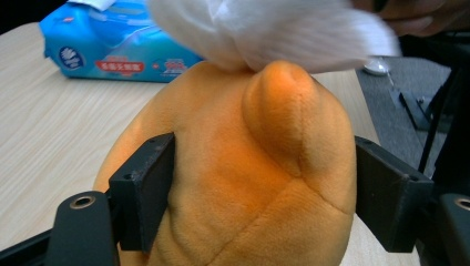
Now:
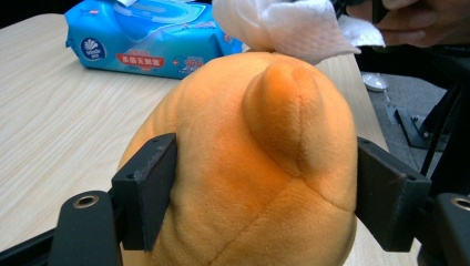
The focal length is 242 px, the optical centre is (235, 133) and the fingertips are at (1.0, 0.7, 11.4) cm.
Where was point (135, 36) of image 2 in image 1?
[111, 41]
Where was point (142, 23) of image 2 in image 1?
[117, 28]
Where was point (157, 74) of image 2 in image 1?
[139, 79]
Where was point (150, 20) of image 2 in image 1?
[125, 24]
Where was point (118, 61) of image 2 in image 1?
[97, 68]
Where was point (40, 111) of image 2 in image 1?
[20, 126]
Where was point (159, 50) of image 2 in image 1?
[137, 54]
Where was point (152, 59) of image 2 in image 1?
[131, 64]
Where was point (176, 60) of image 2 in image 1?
[156, 63]
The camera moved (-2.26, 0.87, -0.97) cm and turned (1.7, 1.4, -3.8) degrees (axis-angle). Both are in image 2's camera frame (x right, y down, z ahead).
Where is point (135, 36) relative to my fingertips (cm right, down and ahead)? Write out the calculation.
Match in image 1: (111, 41)
Lens distortion: small
Without the rotation = (111, 41) rotated by (-1.7, -1.4, 3.8) degrees = (111, 40)
Shift in x = 111 - 135 = -24 px
Pixels from centre = 111 - 235 = -124 px
Depth = (focal length * move right - pixels from centre * move ahead) / shift = (242 * (-2.26) - (-124) * (-0.97)) / (-24) = (-546.92 - 120.28) / (-24) = -667.2 / (-24) = 27.8 cm
Right of the camera ~ -11.5 cm
Down from the camera ~ -11.3 cm
Offset = (right, down, depth) - fingertips = (-11.5, -11.3, 27.8) - (1.0, 0.7, 11.4) = (-12.5, -12.0, 16.4) cm
Would closing now pinch that exact spot? no
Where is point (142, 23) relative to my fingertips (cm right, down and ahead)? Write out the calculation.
Match in image 1: (117, 28)
Lens distortion: small
Without the rotation = (117, 28) rotated by (-1.7, -1.4, 3.8) degrees = (118, 28)
Shift in x = 118 - 142 = -24 px
Pixels from centre = 118 - 235 = -117 px
Depth = (focal length * move right - pixels from centre * move ahead) / shift = (242 * (-2.26) - (-117) * (-0.97)) / (-24) = (-546.92 - 113.49) / (-24) = -660.41 / (-24) = 27.5 cm
Right of the camera = (x - centre x) * depth / focal length = (142 - 235) * 27.5 / 242 = -10.6 cm
Down from the camera = (y - centre y) * depth / focal length = (23 - 133) * 27.5 / 242 = -12.5 cm
Offset = (right, down, depth) - fingertips = (-10.6, -12.5, 27.5) - (1.0, 0.7, 11.4) = (-11.6, -13.2, 16.1) cm
Would closing now pinch that exact spot? no
